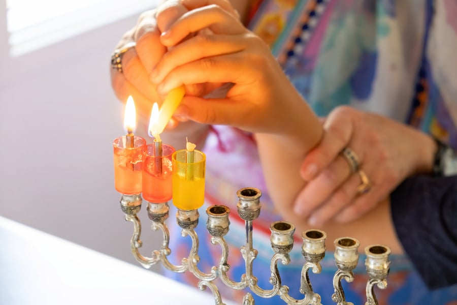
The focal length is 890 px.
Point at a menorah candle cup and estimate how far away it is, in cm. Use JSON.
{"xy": [188, 180], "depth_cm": 49.1}
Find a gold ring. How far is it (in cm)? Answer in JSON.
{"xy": [120, 55], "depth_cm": 62.7}
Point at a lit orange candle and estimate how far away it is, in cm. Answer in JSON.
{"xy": [156, 165], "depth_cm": 50.3}
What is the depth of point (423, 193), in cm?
73.1
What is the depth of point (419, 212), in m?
0.726
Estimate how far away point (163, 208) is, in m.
0.517
